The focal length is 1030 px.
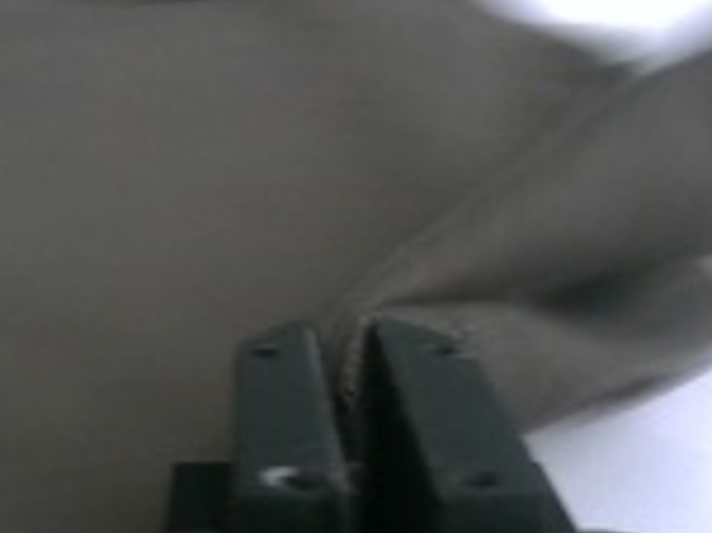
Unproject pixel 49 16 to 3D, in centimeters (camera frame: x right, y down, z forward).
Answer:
(-5.3, -4.3, 17.7)

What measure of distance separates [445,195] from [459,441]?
0.094m

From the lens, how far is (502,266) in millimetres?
151

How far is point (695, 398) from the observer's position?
0.519 feet

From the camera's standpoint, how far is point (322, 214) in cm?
16.4

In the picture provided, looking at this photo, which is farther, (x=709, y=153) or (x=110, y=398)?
(x=709, y=153)

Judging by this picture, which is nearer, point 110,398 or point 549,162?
point 110,398

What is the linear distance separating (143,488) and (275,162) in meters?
0.063

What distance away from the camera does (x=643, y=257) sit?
16.7cm

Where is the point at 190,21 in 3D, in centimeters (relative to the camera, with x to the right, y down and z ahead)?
(-3.0, -4.4, 18.6)

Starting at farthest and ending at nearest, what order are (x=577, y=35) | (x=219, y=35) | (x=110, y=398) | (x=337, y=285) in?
(x=577, y=35), (x=219, y=35), (x=337, y=285), (x=110, y=398)

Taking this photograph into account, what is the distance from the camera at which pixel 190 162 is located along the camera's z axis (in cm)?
16.4

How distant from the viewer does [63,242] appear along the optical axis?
0.147 meters

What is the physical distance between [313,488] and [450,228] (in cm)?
8.0

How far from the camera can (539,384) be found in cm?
13.9

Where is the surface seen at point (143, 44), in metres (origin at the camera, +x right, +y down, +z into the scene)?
(-0.037, -0.038, 0.179)

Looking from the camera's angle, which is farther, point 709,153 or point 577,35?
point 577,35

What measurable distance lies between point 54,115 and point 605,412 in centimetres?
9.6

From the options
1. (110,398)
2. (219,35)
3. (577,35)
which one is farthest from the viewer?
(577,35)

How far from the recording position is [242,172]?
0.542 feet

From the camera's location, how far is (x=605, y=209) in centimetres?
15.8

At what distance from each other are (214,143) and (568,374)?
0.067 m

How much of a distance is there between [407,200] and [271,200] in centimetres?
2.3
